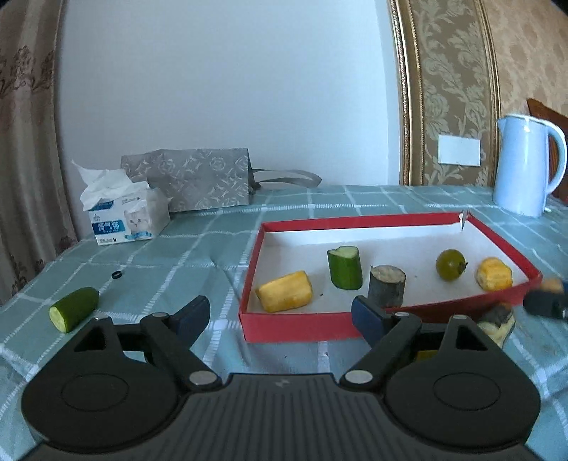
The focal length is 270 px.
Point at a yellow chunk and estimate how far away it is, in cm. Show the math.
Pixel: (285, 292)
Edge pixels: (260, 303), (311, 284)
Apparent size = sqrt((311 - 260)^2 + (303 - 284)^2) = 54 px
Physical size ≈ 4.9 cm
Distance from the camera = focal length * physical size / apparent size = 270 * 4.9 / 54 = 24.5 cm
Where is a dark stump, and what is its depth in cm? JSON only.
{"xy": [387, 285], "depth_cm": 21.5}
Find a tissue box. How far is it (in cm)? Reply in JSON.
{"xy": [124, 216], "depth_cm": 39.4}
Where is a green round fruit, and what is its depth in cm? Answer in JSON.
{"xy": [451, 265], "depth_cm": 24.3}
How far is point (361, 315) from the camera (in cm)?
12.2
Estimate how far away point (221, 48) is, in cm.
65.5
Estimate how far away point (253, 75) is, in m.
0.692
